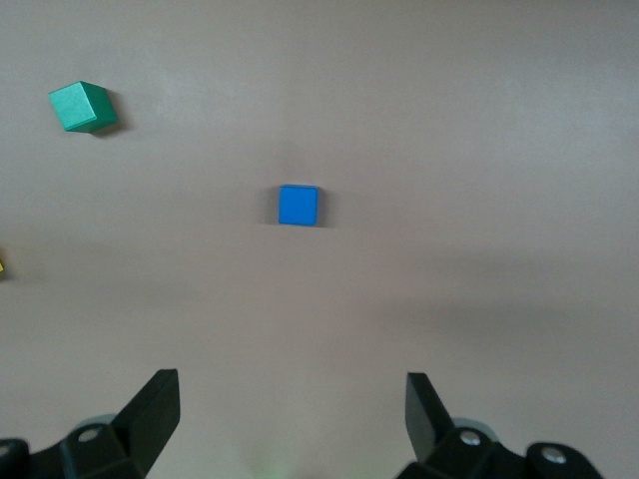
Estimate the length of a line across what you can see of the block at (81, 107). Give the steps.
Real size ≈ 6.6 cm
Edge pixels: (59, 117), (108, 97)
Apparent size = √((108 − 59)² + (117 − 97)²) = 53 px
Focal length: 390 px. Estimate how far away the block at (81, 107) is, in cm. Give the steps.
Depth = focal length × real size / apparent size = 390 × 6.6 / 53 = 48.6 cm
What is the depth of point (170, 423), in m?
0.142
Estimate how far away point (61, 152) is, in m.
0.552
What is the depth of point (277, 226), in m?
0.565
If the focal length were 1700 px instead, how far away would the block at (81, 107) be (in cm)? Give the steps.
Depth = focal length × real size / apparent size = 1700 × 6.6 / 53 = 211.7 cm
